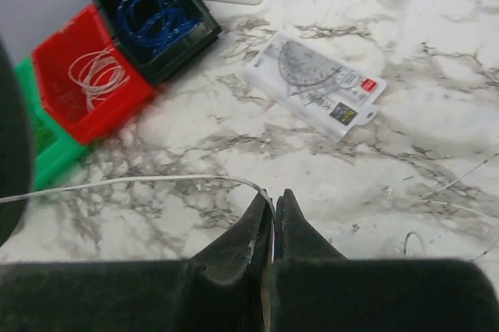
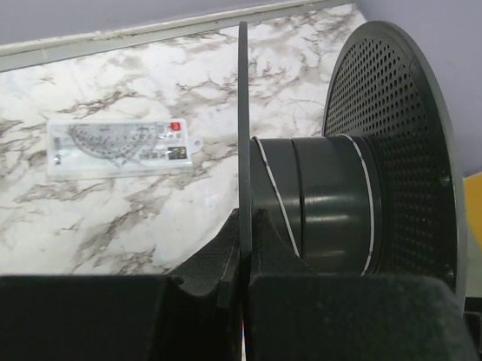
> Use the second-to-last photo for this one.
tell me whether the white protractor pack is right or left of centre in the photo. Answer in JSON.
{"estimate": "right"}
